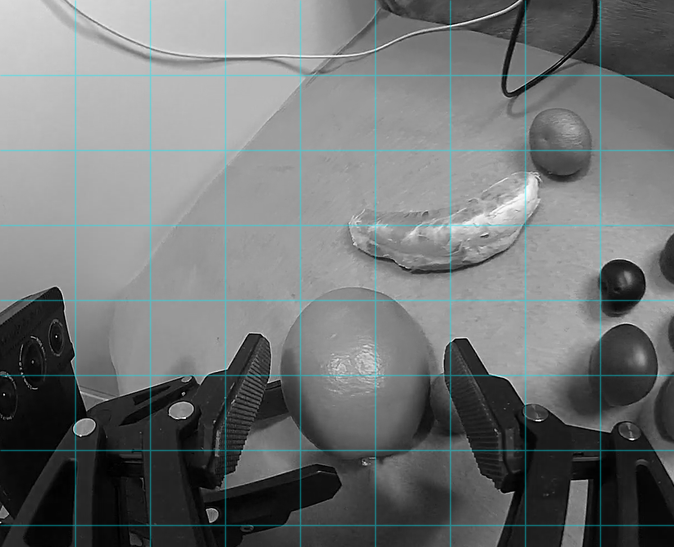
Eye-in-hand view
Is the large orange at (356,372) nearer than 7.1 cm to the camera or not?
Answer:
nope
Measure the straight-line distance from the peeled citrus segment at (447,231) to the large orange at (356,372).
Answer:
7.9 cm
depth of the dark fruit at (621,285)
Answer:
11.1 cm
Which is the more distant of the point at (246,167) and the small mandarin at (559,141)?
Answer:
the point at (246,167)
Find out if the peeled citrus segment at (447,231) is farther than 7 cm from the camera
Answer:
yep
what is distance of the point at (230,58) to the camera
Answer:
25.9 cm
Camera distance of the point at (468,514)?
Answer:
11.8 cm
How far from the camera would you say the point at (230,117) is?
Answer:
29.6 cm
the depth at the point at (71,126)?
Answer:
21.1 cm
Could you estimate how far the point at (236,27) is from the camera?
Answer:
24.3 cm
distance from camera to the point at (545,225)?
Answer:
15.4 cm
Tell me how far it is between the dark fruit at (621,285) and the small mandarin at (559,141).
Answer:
7.8 cm
